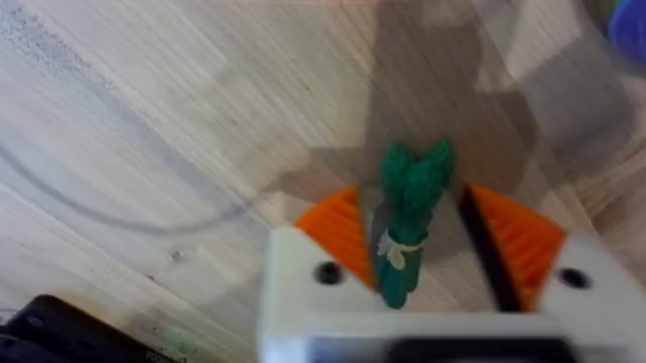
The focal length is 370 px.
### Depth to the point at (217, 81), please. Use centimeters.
About 16.3 centimeters

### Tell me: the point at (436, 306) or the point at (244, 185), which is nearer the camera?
The point at (244, 185)

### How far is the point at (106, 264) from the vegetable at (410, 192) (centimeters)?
About 18.6 centimeters

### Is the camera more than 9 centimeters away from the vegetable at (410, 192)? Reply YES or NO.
YES

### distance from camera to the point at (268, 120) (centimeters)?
About 17.4 centimeters

